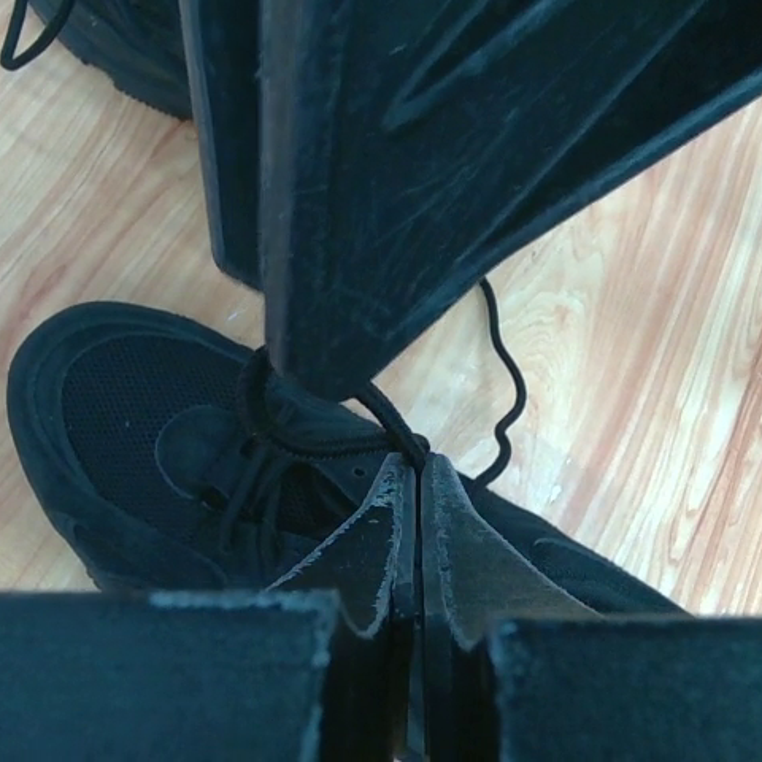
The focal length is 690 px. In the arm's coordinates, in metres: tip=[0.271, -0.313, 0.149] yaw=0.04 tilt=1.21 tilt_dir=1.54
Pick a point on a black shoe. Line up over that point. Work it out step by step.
Black shoe: pixel (121, 32)
Where the gripper would land: (354, 533)
Gap right in the picture: about -0.104 m
Gap up in the picture: about 0.179 m
Picture right, in the arm's axes = (cos(yaw), sin(yaw)) = (cos(0.04), sin(0.04)) = (0.999, 0.040)
Picture up, in the arm's axes = (-sin(yaw), cos(yaw)) = (-0.040, 0.999)
Move = gap right * picture right + gap up * picture up = -0.104 * (0.999, 0.040) + 0.179 * (-0.040, 0.999) = (-0.111, 0.175) m
New position = tip + move = (0.271, -0.313) + (-0.111, 0.175) = (0.160, -0.138) m
Length of the move = sqrt((-0.111)^2 + 0.175^2) = 0.207 m
Already lined up (within 0.02 m)? 0.207 >= 0.02, so no
